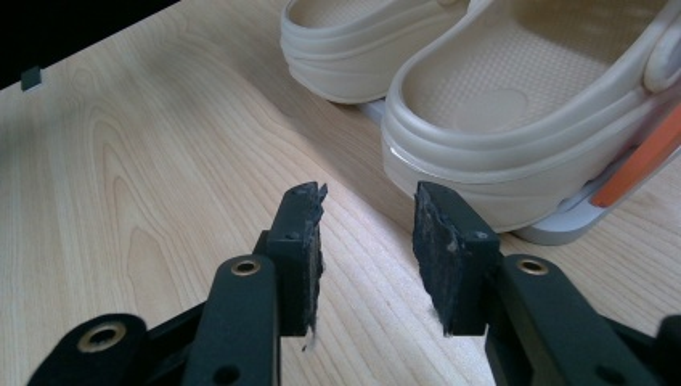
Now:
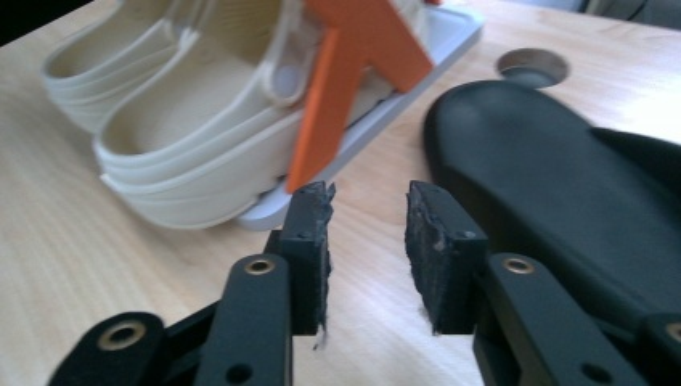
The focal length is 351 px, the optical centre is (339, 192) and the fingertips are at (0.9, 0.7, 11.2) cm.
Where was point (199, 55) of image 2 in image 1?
[493, 14]
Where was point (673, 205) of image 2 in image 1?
out of view
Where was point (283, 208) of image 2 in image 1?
[591, 223]
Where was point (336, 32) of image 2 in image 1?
out of view
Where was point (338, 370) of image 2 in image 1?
out of view
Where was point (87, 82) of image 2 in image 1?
[341, 35]
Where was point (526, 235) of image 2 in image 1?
out of view
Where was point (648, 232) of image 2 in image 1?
out of view
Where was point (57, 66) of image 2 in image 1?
[295, 12]
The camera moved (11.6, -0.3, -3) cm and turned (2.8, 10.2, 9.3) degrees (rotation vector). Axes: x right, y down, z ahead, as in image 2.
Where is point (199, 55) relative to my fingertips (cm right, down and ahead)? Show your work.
In image 1: (493, 14)
Lens distortion: small
With the camera's turn undone = (493, 14) rotated by (-2.8, -10.2, -9.3) degrees = (394, 28)
Shift in x = 394 − 199 = 195 px
Pixels from centre = 394 − 339 = 55 px
Depth = (focal length × move right − pixels from centre × move ahead) / shift = (351 × 11.6 − 55 × (-3)) / 195 = (4071.6 − (-165)) / 195 = 4236.6 / 195 = 21.7 cm
Right of the camera = (x − centre x) × depth / focal length = (199 − 339) × 21.7 / 351 = -8.7 cm
Down from the camera = (y − centre y) × depth / focal length = (55 − 192) × 21.7 / 351 = -8.5 cm
Offset = (right, down, depth) − fingertips = (-8.7, -8.5, 21.7) − (0.9, 0.7, 11.2) = (-9.6, -9.2, 10.5) cm
Between the fingers? no
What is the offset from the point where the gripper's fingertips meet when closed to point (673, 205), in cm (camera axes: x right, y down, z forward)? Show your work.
In image 1: out of view, so can't triangulate
Depth ≈ 15.4 cm
Right of the camera = (x − centre x) × depth / focal length = (673 − 339) × 15.4 / 351 = 14.7 cm
Down from the camera = (y − centre y) × depth / focal length = (205 − 192) × 15.4 / 351 = 0.6 cm
Offset = (right, down, depth) − fingertips = (14.7, 0.6, 15.4) − (0.9, 0.7, 11.2) = (13.8, -0.1, 4.2) cm
Between the fingers? no
